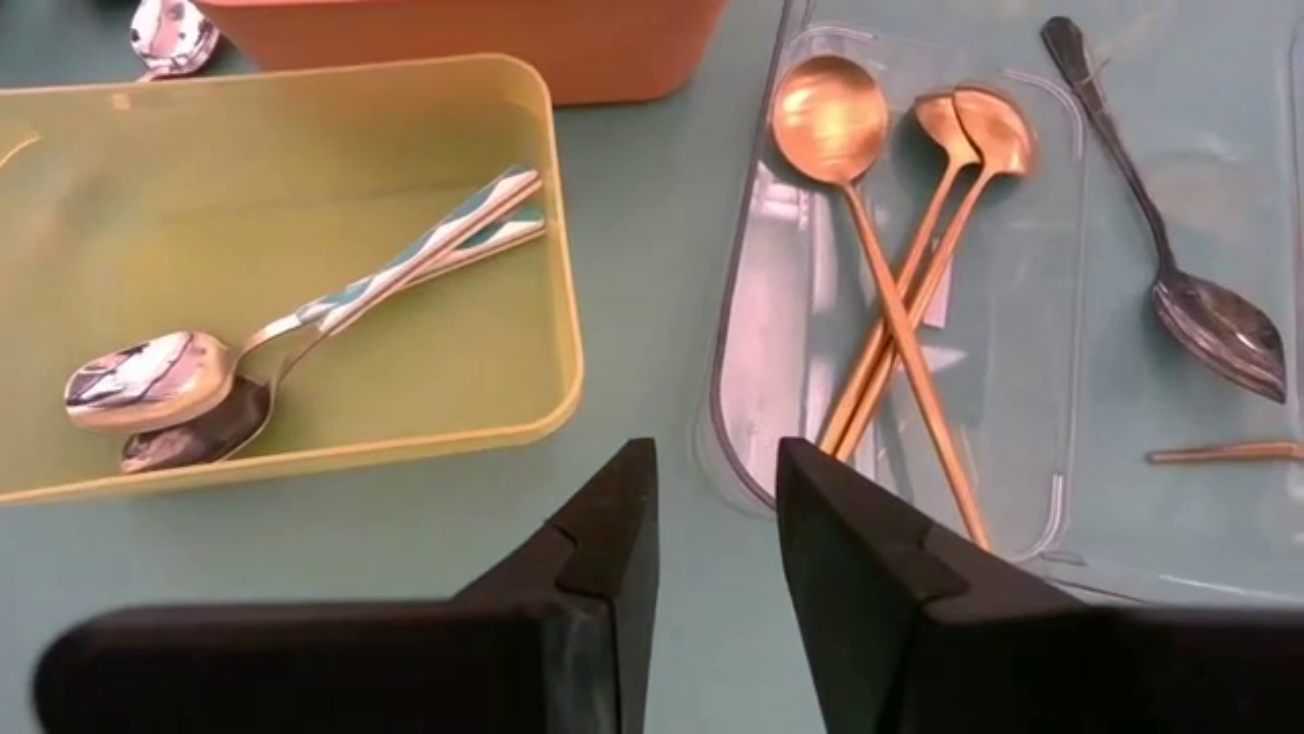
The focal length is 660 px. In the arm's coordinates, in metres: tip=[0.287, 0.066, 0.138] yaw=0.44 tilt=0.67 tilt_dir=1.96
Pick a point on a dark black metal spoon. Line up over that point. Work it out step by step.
Dark black metal spoon: pixel (1215, 323)
Going straight down, the gripper lands at: (663, 531)
Gap right in the picture ≈ 0.226 m
Gap up in the picture ≈ 0.084 m
Picture right, in the arm's axes = (cos(yaw), sin(yaw)) = (cos(0.44), sin(0.44)) = (0.905, 0.426)
Picture up, in the arm's axes = (-sin(yaw), cos(yaw)) = (-0.426, 0.905)
Move = gap right * picture right + gap up * picture up = 0.226 * (0.905, 0.426) + 0.084 * (-0.426, 0.905) = (0.169, 0.172) m
Goal = tip + move = (0.287, 0.066) + (0.169, 0.172) = (0.456, 0.238) m
Distance to move = sqrt(0.169^2 + 0.172^2) = 0.241 m
Lined up before the move (within 0.02 m)? 0.241 >= 0.02, so no
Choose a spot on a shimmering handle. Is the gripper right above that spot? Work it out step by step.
Shimmering handle: pixel (500, 196)
Going straight down, the gripper lands at: (663, 531)
Gap right in the picture ≈ -0.063 m
Gap up in the picture ≈ 0.119 m
Picture right, in the arm's axes = (cos(yaw), sin(yaw)) = (cos(0.44), sin(0.44)) = (0.905, 0.426)
Picture up, in the arm's axes = (-sin(yaw), cos(yaw)) = (-0.426, 0.905)
Move = gap right * picture right + gap up * picture up = -0.063 * (0.905, 0.426) + 0.119 * (-0.426, 0.905) = (-0.108, 0.081) m
Goal = tip + move = (0.287, 0.066) + (-0.108, 0.081) = (0.179, 0.147) m
Distance to move = sqrt((-0.108)^2 + 0.081^2) = 0.135 m
Lined up (within 0.02 m)? 0.135 >= 0.02, so no
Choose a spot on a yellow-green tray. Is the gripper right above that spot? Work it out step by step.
Yellow-green tray: pixel (214, 194)
Going straight down, the gripper lands at: (663, 531)
Gap right in the picture ≈ -0.173 m
Gap up in the picture ≈ 0.121 m
Picture right, in the arm's axes = (cos(yaw), sin(yaw)) = (cos(0.44), sin(0.44)) = (0.905, 0.426)
Picture up, in the arm's axes = (-sin(yaw), cos(yaw)) = (-0.426, 0.905)
Move = gap right * picture right + gap up * picture up = -0.173 * (0.905, 0.426) + 0.121 * (-0.426, 0.905) = (-0.208, 0.036) m
Goal = tip + move = (0.287, 0.066) + (-0.208, 0.036) = (0.079, 0.102) m
Distance to move = sqrt((-0.208)^2 + 0.036^2) = 0.211 m
Lined up (within 0.02 m)? 0.211 >= 0.02, so no
